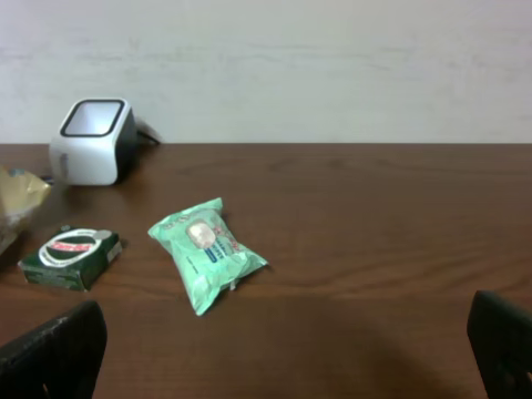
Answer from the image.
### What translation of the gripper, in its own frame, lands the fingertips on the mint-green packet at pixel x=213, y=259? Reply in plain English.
In the end effector's own frame, reaching the mint-green packet at pixel x=213, y=259 takes a move of 5.8 cm left, 10.8 cm down and 19.1 cm forward.

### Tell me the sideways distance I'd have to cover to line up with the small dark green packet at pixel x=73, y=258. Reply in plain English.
Relative to the jaws, the side-to-side position of the small dark green packet at pixel x=73, y=258 is 18.6 cm left.

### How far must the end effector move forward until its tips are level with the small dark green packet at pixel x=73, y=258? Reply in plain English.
Ignoring sideways offset, the small dark green packet at pixel x=73, y=258 is ahead of the fingertips along the tool axis by 19.7 cm.

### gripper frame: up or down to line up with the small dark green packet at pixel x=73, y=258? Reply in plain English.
In the gripper's frame, the vertical direction toward the small dark green packet at pixel x=73, y=258 is down.

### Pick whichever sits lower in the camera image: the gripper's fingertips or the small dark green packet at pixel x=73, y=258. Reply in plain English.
In the camera image, the gripper's fingertips appear lower than the small dark green packet at pixel x=73, y=258.

